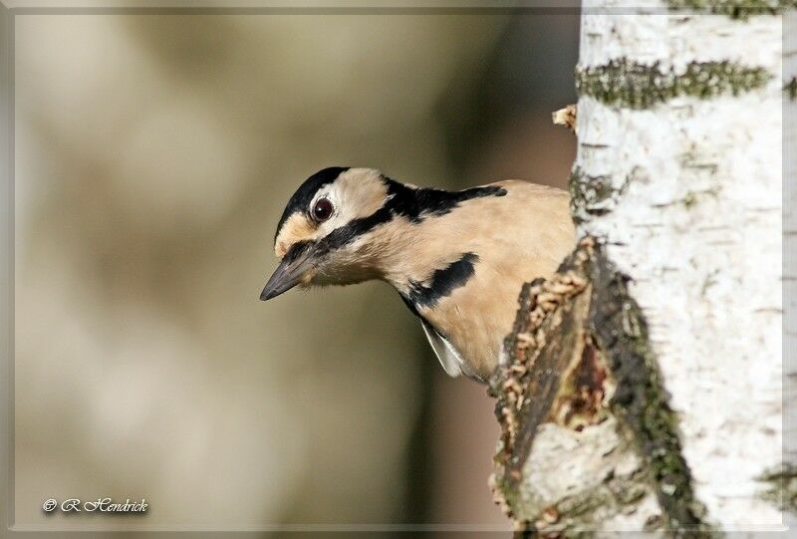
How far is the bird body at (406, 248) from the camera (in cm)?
356.5
